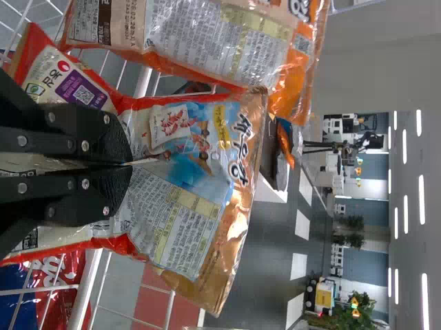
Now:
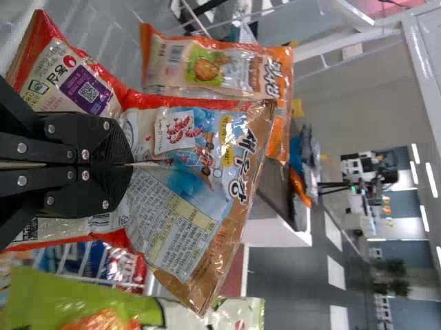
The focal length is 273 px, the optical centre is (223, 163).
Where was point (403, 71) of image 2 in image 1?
[416, 26]
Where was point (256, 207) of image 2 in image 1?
hidden
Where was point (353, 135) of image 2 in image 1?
[346, 94]
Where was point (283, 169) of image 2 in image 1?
[270, 124]
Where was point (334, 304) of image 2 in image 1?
[296, 252]
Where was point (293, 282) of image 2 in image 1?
[262, 232]
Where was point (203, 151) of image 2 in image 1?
moved
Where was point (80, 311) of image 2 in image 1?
out of view
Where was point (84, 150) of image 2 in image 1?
moved
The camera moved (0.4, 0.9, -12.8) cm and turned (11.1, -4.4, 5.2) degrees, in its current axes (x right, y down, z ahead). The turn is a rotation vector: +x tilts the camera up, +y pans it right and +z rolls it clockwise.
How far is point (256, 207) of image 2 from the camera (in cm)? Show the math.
Same point in image 1: hidden, so can't triangulate
Estimated depth ≈ 178.4 cm
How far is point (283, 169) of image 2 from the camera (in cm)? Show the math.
Same point in image 1: (270, 124)
Lens distortion: small
With the camera's turn undone = (270, 124) rotated by (-11.1, 4.4, -5.2) degrees = (290, 172)
Shift in x = 290 − 283 = 7 px, too small to triangulate
Estimated depth ≈ 144.0 cm
